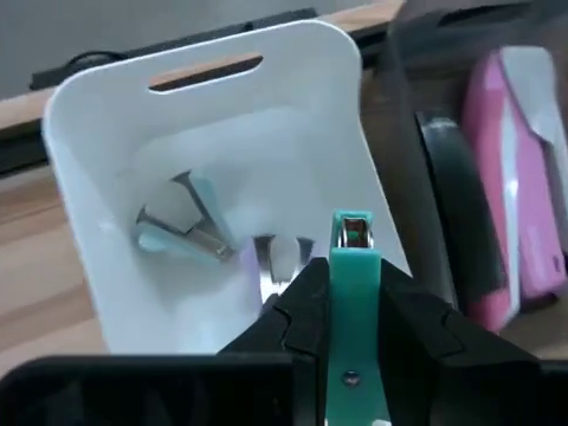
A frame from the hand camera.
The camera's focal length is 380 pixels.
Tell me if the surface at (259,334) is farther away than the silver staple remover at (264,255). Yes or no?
No.
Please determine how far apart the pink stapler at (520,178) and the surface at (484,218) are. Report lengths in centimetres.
5cm.
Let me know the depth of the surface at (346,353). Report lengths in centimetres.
8cm.
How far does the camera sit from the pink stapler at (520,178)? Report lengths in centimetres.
22cm.
